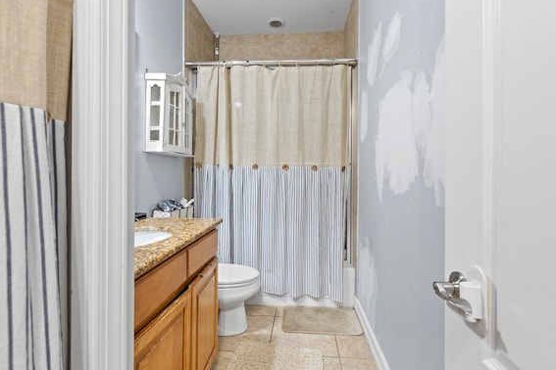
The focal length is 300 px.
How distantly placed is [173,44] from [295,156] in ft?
4.29

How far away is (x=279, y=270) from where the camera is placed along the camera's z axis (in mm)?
2578

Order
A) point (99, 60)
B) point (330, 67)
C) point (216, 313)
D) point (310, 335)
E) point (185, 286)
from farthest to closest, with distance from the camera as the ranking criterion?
1. point (330, 67)
2. point (310, 335)
3. point (216, 313)
4. point (185, 286)
5. point (99, 60)

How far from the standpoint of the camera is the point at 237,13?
2.83 m

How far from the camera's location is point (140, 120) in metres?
1.92

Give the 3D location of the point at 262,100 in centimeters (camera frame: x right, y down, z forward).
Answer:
(-13, -73, 258)

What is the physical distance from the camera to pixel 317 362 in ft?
5.94

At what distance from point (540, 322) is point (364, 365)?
166 cm

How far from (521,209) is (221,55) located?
134 inches

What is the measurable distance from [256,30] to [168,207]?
2.16 meters

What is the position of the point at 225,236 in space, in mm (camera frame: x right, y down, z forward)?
(-454, 441, 2606)

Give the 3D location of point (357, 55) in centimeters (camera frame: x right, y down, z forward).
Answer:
(65, -106, 241)

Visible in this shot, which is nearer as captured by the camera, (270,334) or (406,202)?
(406,202)

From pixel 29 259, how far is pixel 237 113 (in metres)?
2.27

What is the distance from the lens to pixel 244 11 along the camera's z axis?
2.79 m

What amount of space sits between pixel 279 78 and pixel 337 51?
1.04m

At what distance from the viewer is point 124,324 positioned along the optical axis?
0.59m

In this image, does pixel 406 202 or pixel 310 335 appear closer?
pixel 406 202

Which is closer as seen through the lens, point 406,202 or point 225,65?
point 406,202

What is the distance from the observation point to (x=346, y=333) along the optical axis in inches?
83.9

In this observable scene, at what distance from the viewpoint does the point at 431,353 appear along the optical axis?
3.43 feet

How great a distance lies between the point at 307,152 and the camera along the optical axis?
2.55 meters

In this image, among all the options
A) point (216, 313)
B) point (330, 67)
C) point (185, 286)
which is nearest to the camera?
point (185, 286)
